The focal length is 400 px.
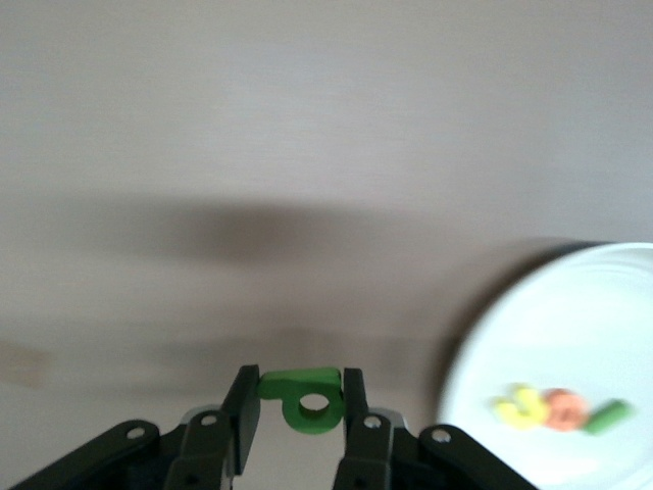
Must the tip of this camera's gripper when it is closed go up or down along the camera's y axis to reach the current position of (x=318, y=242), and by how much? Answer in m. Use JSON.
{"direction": "up", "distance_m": 0.062}

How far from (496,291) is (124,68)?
9.11 inches

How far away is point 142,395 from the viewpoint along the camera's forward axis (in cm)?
22.1

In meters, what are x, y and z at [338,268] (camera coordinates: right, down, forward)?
(0.005, 0.012, 0.219)

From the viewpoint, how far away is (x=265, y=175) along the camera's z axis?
8.17 inches

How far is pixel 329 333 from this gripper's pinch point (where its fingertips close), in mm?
63

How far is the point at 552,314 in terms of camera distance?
0.23 m

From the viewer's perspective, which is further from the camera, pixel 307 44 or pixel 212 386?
pixel 212 386

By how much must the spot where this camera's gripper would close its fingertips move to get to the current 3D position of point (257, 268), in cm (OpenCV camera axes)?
(-2.8, -4.8, 5.1)

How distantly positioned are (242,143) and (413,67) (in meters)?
0.10

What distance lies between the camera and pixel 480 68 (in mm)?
209

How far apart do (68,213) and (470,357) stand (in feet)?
0.75

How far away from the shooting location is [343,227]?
21.6 cm

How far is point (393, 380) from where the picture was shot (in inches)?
9.18

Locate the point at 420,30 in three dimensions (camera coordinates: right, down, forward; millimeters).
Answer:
(47, -112, 202)

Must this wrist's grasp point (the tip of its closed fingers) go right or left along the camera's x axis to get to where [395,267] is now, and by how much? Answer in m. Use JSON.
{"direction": "right", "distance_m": 0.048}

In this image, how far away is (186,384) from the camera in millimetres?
222

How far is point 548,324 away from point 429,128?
0.443 feet

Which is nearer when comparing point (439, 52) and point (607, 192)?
point (439, 52)

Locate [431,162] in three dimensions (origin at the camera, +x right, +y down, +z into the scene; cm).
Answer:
(5.5, -4.6, 21.4)

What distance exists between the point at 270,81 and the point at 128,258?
11.9cm

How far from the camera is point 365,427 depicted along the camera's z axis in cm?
11.4

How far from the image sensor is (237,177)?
0.21 m

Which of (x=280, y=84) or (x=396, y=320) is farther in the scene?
(x=396, y=320)

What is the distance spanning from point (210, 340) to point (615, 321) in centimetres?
24.0
